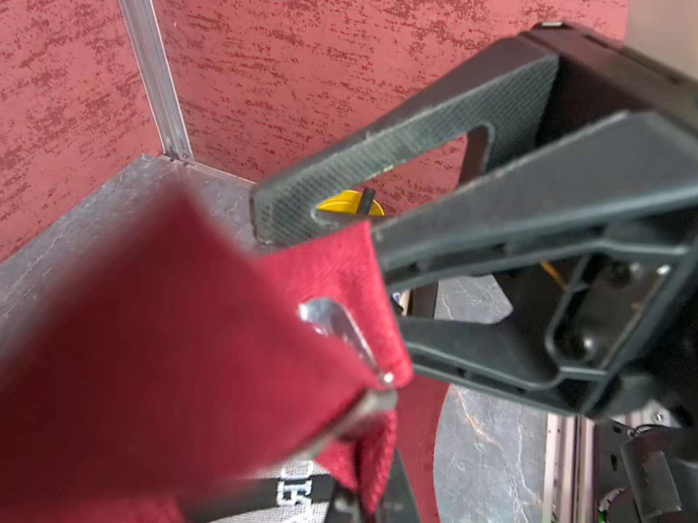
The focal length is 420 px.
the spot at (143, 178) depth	70.0cm
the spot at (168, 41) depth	65.4cm
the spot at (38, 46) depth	52.7cm
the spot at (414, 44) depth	49.3cm
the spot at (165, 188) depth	68.2cm
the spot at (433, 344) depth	9.8cm
